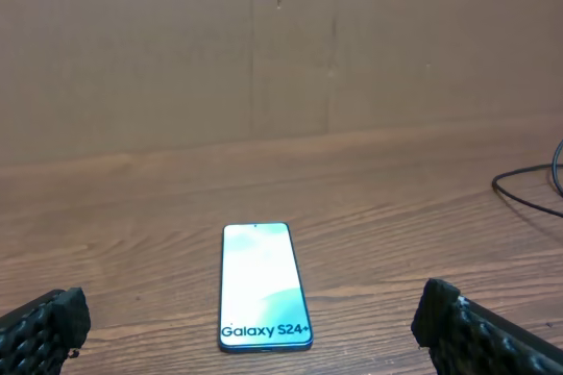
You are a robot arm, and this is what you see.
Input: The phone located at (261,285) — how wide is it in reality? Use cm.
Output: 8 cm.
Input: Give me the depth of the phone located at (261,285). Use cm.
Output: 32 cm.
